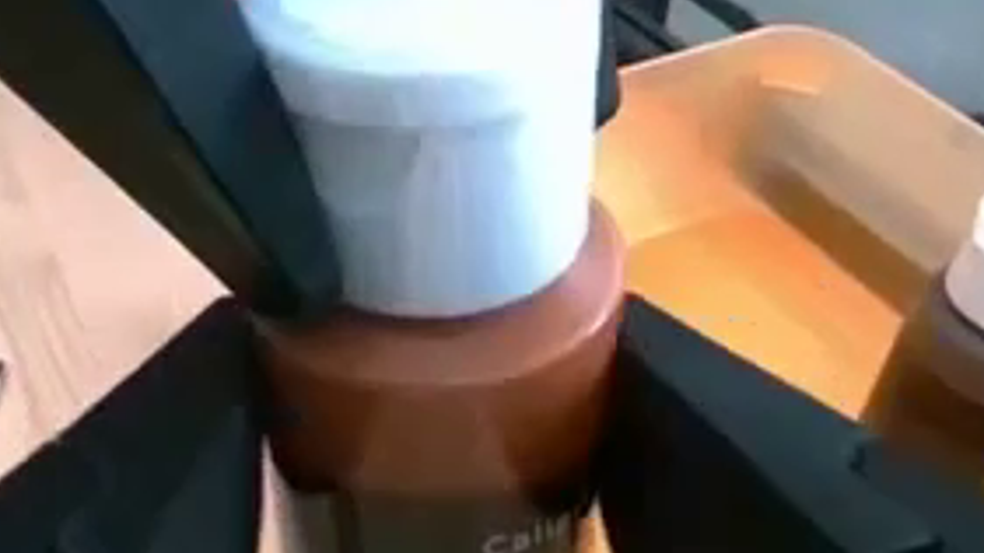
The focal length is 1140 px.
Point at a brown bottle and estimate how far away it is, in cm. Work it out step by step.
Position in the image: (421, 22)
Endpoints: (267, 357), (613, 340)
Span in the image = √((613 - 267)² + (357 - 340)²) = 346 px
Actual span ≈ 2.7 cm
Distance = focal length · actual span / span in the image = 1140 · 2.7 / 346 = 8.9 cm
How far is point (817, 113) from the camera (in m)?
0.361
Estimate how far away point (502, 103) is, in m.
0.079
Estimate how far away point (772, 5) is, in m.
2.207
